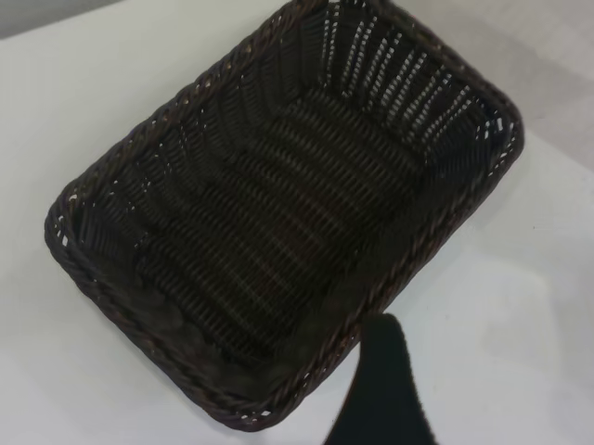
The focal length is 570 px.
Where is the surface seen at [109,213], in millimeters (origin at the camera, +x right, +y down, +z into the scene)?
(-133, -11, 391)

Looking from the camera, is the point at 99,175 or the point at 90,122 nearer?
the point at 99,175

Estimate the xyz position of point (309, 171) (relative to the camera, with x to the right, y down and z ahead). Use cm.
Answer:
(0.5, -5.0, 48.5)

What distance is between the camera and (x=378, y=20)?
0.441 m

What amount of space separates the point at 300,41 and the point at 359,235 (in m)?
0.164

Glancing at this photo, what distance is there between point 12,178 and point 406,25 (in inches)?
13.58

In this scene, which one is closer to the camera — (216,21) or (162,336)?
(162,336)

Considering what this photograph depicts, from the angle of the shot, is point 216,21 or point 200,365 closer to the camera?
point 200,365

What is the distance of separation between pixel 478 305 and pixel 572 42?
0.296 metres

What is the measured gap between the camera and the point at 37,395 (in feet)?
1.392

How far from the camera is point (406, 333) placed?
45.7cm

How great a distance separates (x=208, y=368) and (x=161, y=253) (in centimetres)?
13.0

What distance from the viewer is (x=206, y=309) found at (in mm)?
434

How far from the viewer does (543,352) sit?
0.461m

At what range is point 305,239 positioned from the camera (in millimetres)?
463

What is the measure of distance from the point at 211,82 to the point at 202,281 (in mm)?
152

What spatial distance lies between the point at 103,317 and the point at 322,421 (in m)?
0.188

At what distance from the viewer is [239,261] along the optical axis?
1.481ft

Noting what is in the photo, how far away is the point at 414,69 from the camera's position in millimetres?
449

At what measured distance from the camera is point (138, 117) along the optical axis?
20.36 inches

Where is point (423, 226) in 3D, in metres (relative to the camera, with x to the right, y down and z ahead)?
(0.084, -0.002, 0.397)
